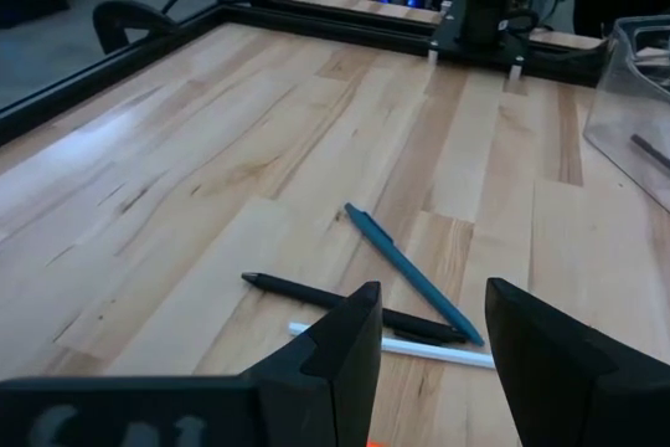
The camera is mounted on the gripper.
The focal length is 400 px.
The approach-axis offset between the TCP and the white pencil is 3.9in.
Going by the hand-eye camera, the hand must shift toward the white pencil down.
